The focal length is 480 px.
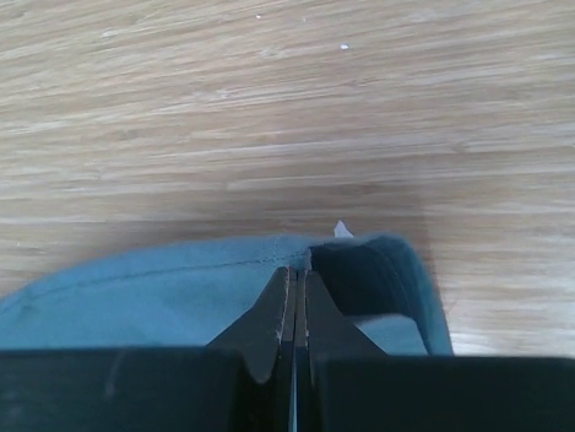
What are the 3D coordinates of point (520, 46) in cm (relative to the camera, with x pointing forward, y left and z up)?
(20.5, -10.2, 7.4)

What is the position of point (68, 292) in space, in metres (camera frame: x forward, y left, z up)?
(0.247, 0.112, -0.039)

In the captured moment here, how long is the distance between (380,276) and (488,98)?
94 mm

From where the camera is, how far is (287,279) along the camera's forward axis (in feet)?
0.427

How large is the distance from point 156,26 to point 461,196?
0.654 ft

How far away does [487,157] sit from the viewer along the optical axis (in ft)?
0.700

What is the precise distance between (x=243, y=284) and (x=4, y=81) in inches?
10.51

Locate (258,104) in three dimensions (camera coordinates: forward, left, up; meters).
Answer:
(0.260, 0.016, 0.060)

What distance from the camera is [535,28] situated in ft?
0.665

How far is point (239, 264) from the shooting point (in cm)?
19.3

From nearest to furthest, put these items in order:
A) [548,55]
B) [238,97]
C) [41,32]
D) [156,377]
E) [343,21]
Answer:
1. [156,377]
2. [548,55]
3. [343,21]
4. [238,97]
5. [41,32]

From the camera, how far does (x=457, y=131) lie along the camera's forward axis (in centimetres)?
21.8

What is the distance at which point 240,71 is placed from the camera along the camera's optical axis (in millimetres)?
264

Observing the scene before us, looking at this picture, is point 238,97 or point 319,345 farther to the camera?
point 238,97

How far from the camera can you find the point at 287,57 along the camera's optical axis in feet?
0.826

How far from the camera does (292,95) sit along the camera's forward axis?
25.2cm

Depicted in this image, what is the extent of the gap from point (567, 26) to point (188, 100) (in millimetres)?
194

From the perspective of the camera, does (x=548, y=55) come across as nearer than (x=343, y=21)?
Yes

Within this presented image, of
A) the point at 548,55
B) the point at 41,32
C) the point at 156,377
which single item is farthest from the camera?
the point at 41,32

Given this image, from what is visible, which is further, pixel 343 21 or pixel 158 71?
pixel 158 71

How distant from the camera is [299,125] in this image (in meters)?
0.251

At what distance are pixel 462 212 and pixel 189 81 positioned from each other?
167mm

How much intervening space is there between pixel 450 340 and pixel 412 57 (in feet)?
0.444
